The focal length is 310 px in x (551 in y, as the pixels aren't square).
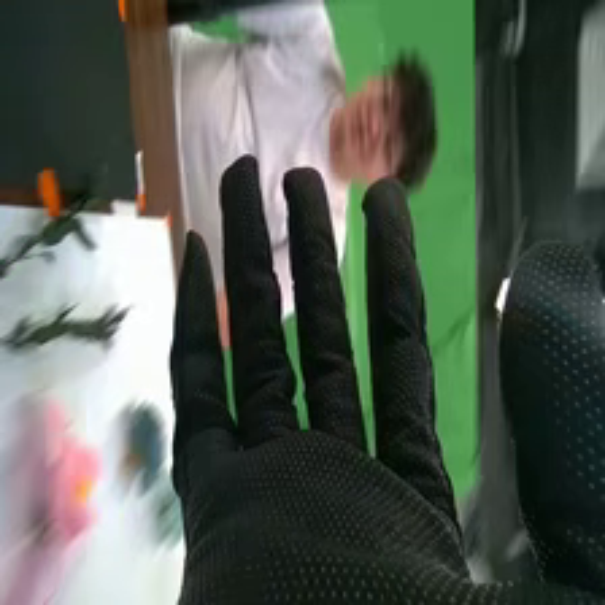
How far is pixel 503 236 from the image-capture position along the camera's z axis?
235.4 centimetres

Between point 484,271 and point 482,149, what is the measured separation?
530mm

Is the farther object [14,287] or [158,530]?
[158,530]

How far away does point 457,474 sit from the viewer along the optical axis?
143.2cm

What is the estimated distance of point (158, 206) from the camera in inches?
14.20

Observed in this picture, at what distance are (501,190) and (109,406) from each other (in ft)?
9.08

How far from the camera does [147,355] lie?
0.30 metres

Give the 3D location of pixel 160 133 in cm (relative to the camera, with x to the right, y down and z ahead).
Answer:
(-18.3, -11.9, 38.5)

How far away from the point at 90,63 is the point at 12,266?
13.3 centimetres

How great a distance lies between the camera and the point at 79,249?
0.721ft

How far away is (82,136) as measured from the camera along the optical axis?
236 mm

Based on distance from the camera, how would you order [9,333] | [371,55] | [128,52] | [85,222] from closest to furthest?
1. [9,333]
2. [85,222]
3. [128,52]
4. [371,55]

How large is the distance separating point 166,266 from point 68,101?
0.15m

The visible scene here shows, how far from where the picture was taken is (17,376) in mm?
166

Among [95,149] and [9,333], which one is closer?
[9,333]

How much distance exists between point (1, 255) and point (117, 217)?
0.362ft

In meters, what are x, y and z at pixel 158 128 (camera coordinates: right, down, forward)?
(-0.184, -0.121, 0.379)

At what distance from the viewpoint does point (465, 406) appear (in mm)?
1437

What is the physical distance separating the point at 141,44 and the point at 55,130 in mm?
177

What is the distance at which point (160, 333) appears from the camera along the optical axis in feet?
1.10

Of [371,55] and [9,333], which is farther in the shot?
[371,55]

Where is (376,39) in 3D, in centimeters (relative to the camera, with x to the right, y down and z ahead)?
(30.5, -62.9, 129.9)

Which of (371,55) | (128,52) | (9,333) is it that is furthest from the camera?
(371,55)
